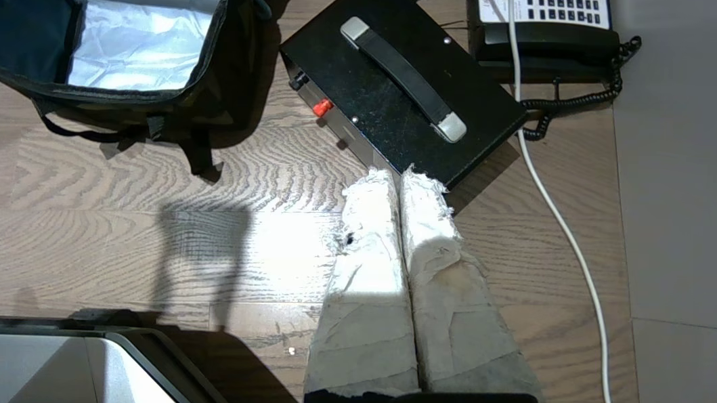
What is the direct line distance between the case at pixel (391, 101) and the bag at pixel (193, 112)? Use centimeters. 25.2 centimetres.
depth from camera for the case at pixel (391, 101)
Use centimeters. 53.1 centimetres.
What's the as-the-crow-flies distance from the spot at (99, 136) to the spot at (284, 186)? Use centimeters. 28.0 centimetres.
